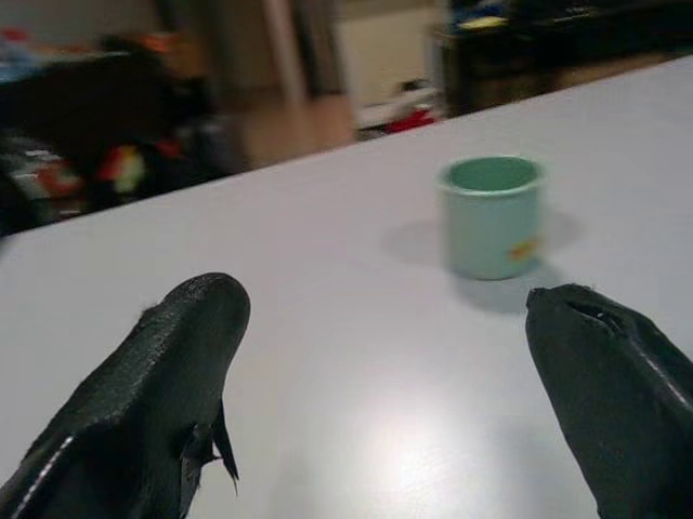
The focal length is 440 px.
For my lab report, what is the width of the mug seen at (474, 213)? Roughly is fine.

7 cm

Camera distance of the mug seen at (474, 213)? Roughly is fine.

32 cm

